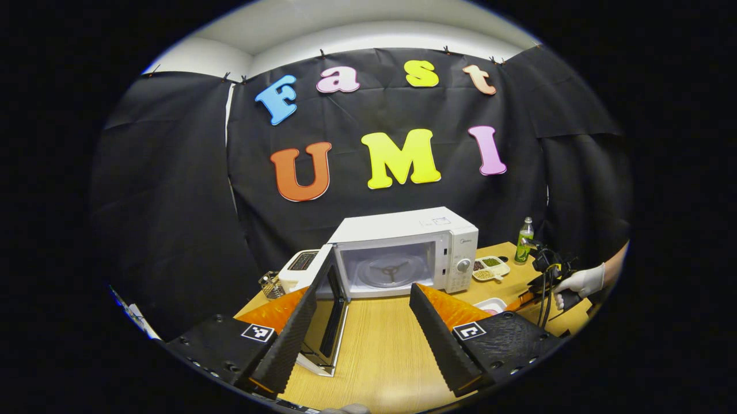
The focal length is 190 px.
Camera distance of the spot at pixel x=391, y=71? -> 27.7 inches
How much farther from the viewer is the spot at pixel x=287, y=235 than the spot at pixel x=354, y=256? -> 8.8 inches
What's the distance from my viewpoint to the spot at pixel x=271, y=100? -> 28.1 inches
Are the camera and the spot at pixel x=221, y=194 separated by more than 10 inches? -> Yes
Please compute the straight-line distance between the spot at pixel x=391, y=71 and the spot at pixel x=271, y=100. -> 25.9 inches
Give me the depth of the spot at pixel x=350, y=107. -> 29.6 inches
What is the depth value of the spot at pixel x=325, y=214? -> 32.0 inches
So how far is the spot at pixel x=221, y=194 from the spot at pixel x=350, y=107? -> 30.9 inches
